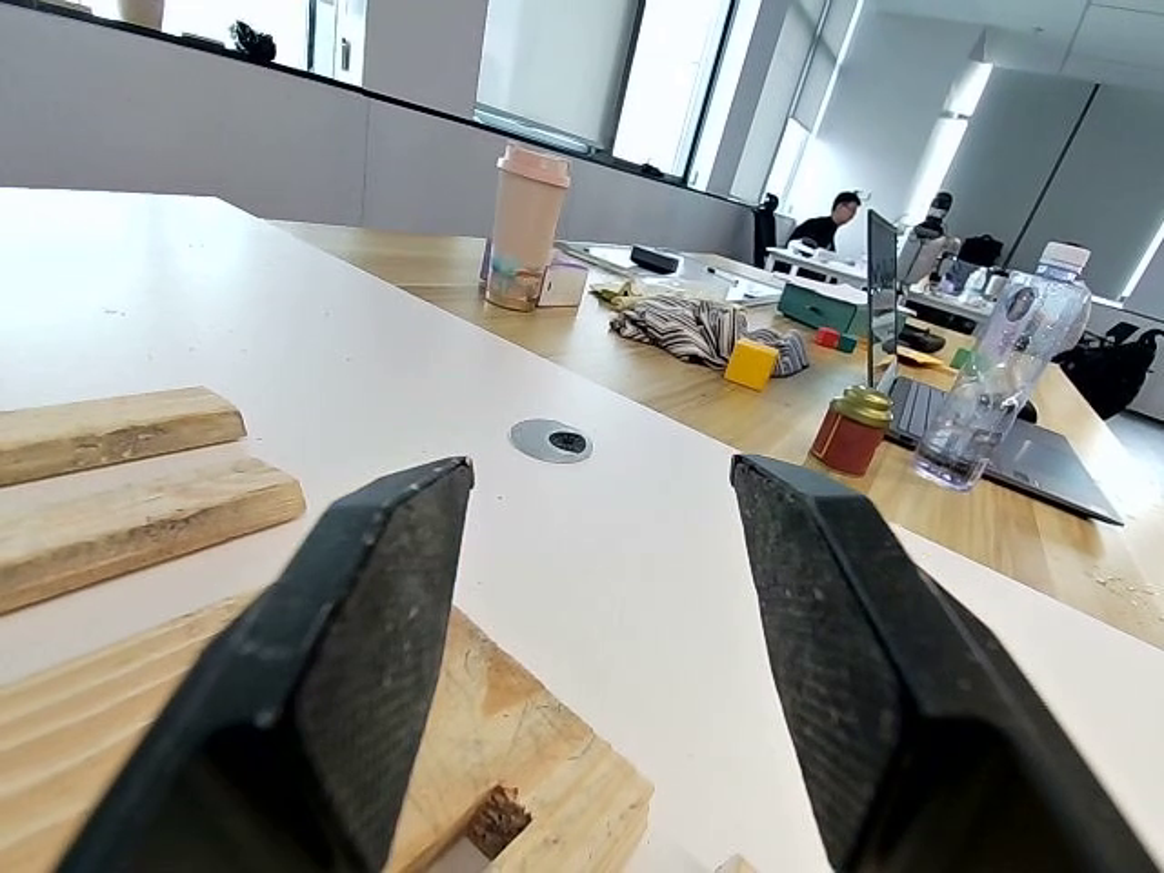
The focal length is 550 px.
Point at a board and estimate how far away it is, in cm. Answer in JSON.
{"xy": [50, 441], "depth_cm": 23.9}
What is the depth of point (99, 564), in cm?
20.0
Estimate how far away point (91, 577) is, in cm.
19.9
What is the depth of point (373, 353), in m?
0.46
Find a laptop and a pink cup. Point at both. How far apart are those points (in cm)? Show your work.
Laptop: at (1068, 490), depth ~ 57.4 cm
Pink cup: at (531, 180), depth ~ 65.1 cm
Offset across the image ~ 67.2 cm
Depth offset = 65.1 - 57.4 = 7.7 cm
Straight-line distance = sqrt(offset across the image**2 + depth offset**2) = sqrt(67.2**2 + 7.7**2) = 67.6 cm
